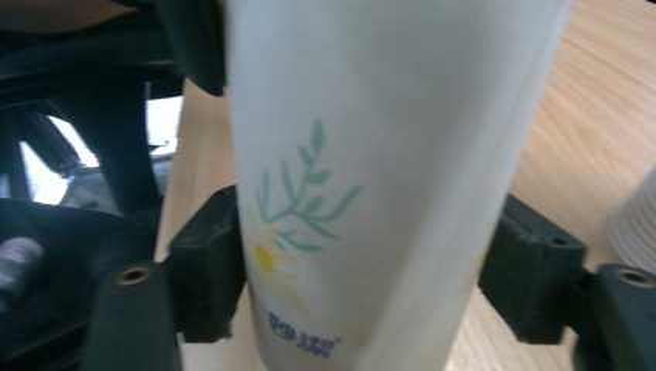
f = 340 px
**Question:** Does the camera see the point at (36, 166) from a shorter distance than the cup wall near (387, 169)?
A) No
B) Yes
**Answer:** A) No

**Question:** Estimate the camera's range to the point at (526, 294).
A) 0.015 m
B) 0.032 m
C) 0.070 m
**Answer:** C) 0.070 m

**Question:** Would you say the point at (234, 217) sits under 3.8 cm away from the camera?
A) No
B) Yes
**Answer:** A) No

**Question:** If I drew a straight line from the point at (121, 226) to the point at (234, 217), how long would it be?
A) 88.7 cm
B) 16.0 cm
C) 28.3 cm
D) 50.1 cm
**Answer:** C) 28.3 cm

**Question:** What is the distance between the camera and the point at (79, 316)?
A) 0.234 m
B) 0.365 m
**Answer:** A) 0.234 m

